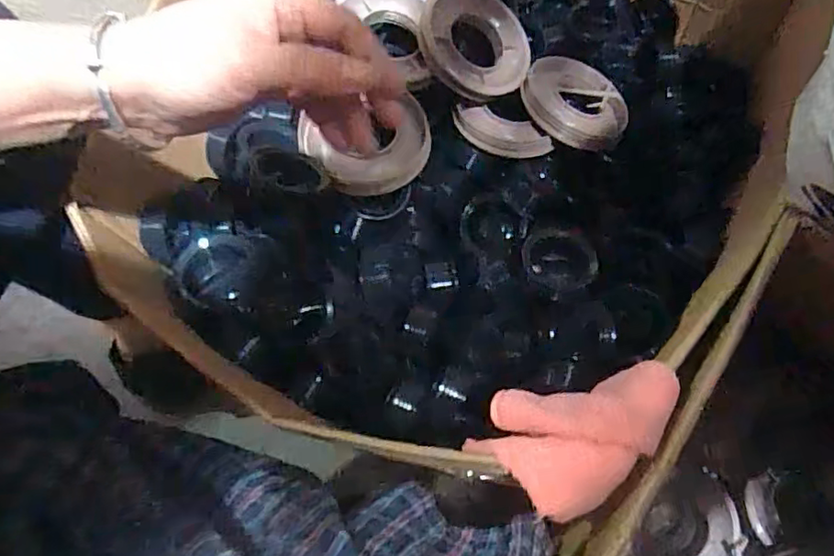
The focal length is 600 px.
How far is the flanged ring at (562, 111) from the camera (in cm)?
66.5
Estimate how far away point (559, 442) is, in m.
0.356
